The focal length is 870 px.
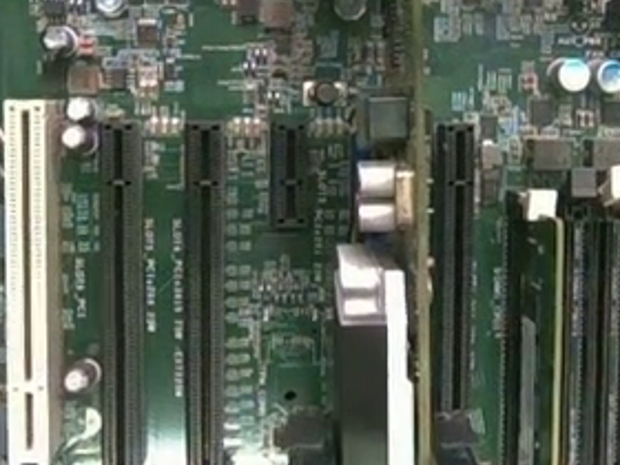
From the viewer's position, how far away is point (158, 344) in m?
0.224

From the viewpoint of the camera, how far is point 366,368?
5.85 inches

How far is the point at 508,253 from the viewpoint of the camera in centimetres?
22.5

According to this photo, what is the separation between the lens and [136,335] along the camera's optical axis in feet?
0.727

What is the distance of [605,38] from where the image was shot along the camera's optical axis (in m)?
0.220

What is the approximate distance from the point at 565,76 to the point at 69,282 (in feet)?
0.441

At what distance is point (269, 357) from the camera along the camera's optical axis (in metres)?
0.226

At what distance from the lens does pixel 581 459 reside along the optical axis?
0.232m

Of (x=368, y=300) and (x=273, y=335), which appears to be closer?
(x=368, y=300)

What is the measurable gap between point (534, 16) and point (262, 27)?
0.229 ft

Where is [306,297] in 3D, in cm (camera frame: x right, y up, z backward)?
(-0.1, -1.6, -22.4)

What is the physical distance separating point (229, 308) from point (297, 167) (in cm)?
4.0

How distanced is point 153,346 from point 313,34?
0.088m

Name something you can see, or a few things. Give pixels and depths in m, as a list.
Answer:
- green motherboard [180, 58]: 0.215 m
- gpu [379, 346]: 0.148 m

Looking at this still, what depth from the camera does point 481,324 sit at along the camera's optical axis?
0.748ft

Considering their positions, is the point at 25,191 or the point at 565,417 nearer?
the point at 25,191

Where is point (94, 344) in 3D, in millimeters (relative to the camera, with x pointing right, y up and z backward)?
(-54, -28, -223)

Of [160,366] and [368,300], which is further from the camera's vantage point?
[160,366]
